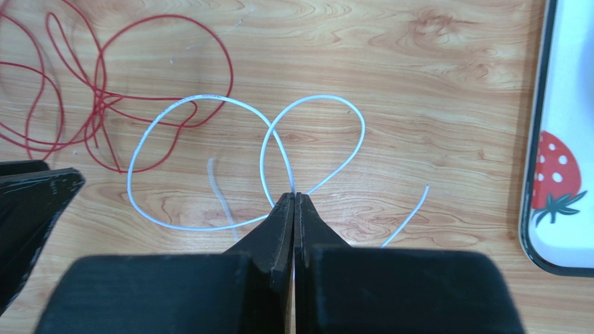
(1) Guess how far the point at column 326, row 212 is from the lens. [cm]
Solution: Roughly 28.1 cm.
(2) depth of the point at column 465, row 16
[cm]
Solution: Around 26.5 cm.
(3) how far between the point at column 268, row 73 and the point at column 420, row 224
[cm]
Solution: Somewhere around 19.8 cm.
(4) Say the depth of the point at column 335, row 229. [cm]
Solution: Somewhere near 28.2 cm.
(5) Based on this photo, what's the distance between the point at column 465, row 16 and the point at column 326, row 212 in cm?
Solution: My estimate is 21.4 cm.
